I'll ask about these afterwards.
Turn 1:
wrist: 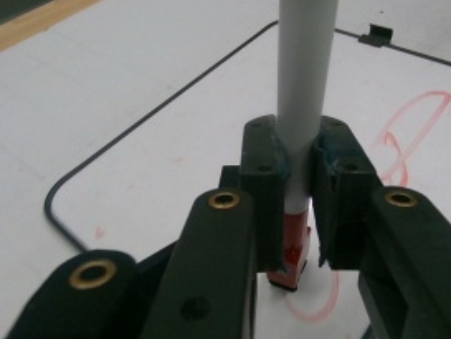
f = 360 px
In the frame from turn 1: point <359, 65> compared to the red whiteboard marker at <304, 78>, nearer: red whiteboard marker at <304, 78>
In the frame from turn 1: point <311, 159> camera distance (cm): 9.7
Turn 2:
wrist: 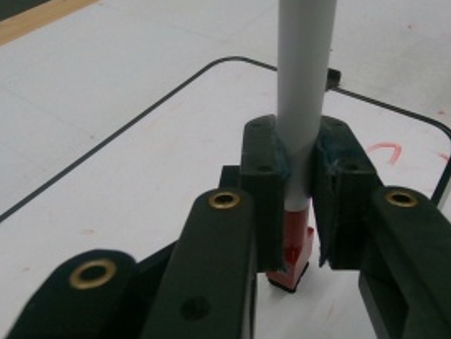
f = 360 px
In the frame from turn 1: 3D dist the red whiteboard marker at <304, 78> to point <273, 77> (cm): 14.0
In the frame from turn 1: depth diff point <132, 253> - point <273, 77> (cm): -6.2
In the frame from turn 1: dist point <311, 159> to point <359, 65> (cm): 14.1
